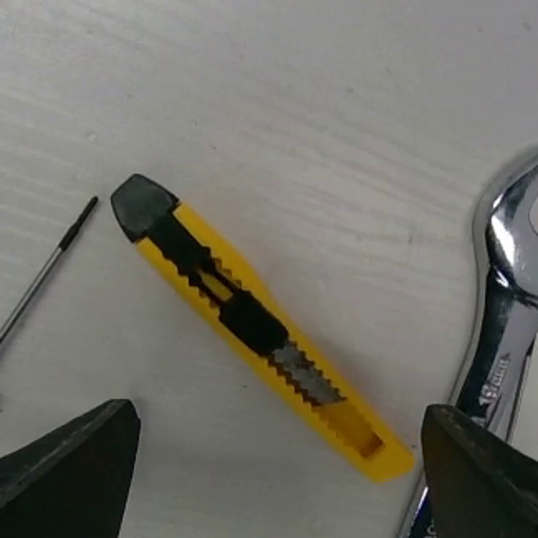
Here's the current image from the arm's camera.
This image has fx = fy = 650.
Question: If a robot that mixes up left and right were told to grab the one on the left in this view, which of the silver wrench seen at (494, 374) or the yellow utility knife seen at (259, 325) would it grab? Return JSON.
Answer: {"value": "the silver wrench"}

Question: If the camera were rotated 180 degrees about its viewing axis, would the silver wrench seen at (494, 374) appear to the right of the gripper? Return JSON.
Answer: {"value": "no"}

